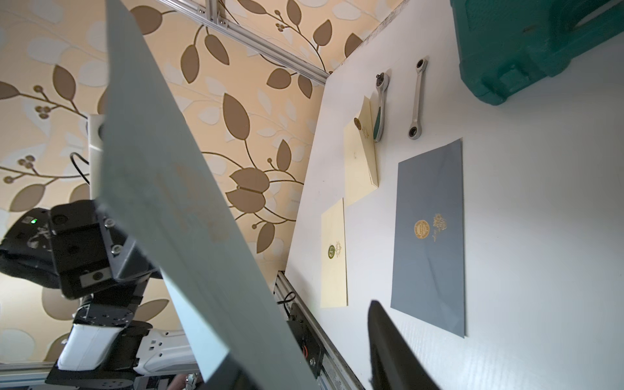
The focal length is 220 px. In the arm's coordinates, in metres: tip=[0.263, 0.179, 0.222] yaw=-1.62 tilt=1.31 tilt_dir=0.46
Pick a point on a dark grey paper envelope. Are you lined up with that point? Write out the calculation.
Dark grey paper envelope: pixel (427, 271)
Spot straight below the gripper: (549, 325)
Offset right in the picture: about -0.101 m
Offset up in the picture: about 0.060 m
Picture right, in the arm's axes = (cos(yaw), sin(yaw)) = (cos(-1.62), sin(-1.62)) = (-0.049, -0.999)
Picture up, in the arm's axes = (-sin(yaw), cos(yaw)) = (0.999, -0.049)
Move = offset right * picture right + offset up * picture up = -0.101 * (-0.049, -0.999) + 0.060 * (0.999, -0.049) = (0.065, 0.098) m
New position = tip + move = (0.263, 0.179) + (0.065, 0.098) = (0.328, 0.277) m
Distance to move = sqrt(0.065^2 + 0.098^2) = 0.118 m
Lined up (within 0.02 m)? 0.118 >= 0.02, so no
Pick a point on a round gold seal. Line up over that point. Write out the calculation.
Round gold seal: pixel (421, 228)
Spot straight below the gripper: (549, 325)
Offset right in the picture: about -0.095 m
Offset up in the picture: about 0.114 m
Picture right, in the arm's axes = (cos(yaw), sin(yaw)) = (cos(-1.62), sin(-1.62)) = (-0.049, -0.999)
Picture up, in the arm's axes = (-sin(yaw), cos(yaw)) = (0.999, -0.049)
Move = offset right * picture right + offset up * picture up = -0.095 * (-0.049, -0.999) + 0.114 * (0.999, -0.049) = (0.119, 0.089) m
New position = tip + move = (0.263, 0.179) + (0.119, 0.089) = (0.382, 0.268) m
Distance to move = sqrt(0.119^2 + 0.089^2) = 0.149 m
Lined up to begin with (within 0.02 m)? 0.149 >= 0.02, so no
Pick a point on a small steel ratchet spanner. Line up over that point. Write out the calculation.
Small steel ratchet spanner: pixel (414, 133)
Spot straight below the gripper: (549, 325)
Offset right in the picture: about -0.064 m
Offset up in the picture: about 0.259 m
Picture right, in the arm's axes = (cos(yaw), sin(yaw)) = (cos(-1.62), sin(-1.62)) = (-0.049, -0.999)
Picture up, in the arm's axes = (-sin(yaw), cos(yaw)) = (0.999, -0.049)
Move = offset right * picture right + offset up * picture up = -0.064 * (-0.049, -0.999) + 0.259 * (0.999, -0.049) = (0.262, 0.051) m
New position = tip + move = (0.263, 0.179) + (0.262, 0.051) = (0.525, 0.230) m
Distance to move = sqrt(0.262^2 + 0.051^2) = 0.267 m
Lined up to begin with (within 0.02 m)? 0.267 >= 0.02, so no
